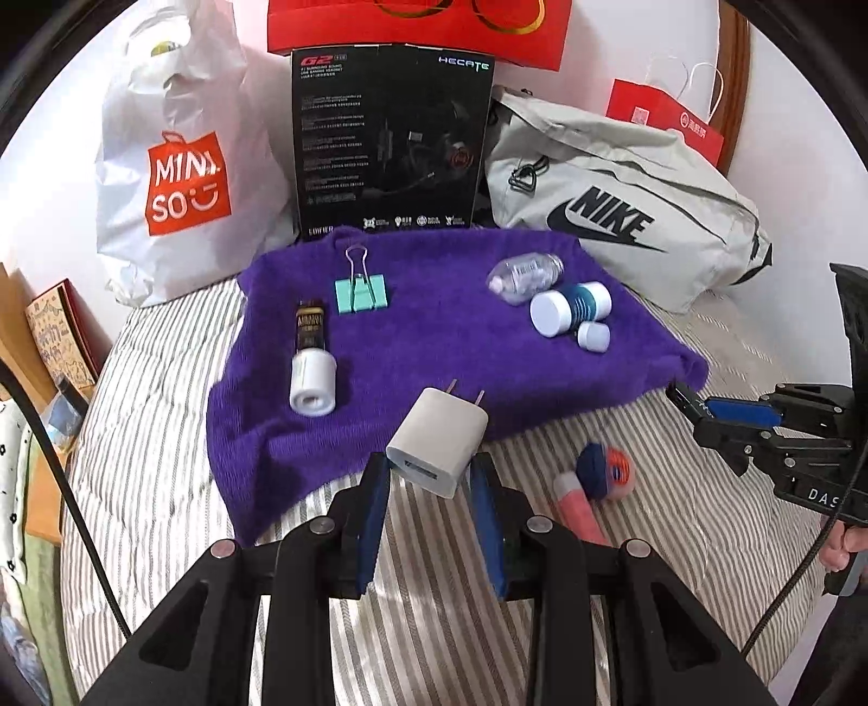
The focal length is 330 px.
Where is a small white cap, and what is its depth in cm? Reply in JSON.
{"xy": [593, 336], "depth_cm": 24.4}
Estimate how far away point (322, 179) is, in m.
0.295
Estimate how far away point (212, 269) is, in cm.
26.9
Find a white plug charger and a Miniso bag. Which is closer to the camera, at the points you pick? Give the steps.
White plug charger: at (438, 440), depth ≈ 10.4 cm
Miniso bag: at (179, 178), depth ≈ 17.9 cm
Depths: 10.4 < 17.9
Closer: white plug charger
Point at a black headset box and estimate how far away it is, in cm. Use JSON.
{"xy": [388, 140], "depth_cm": 28.0}
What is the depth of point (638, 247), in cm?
29.7
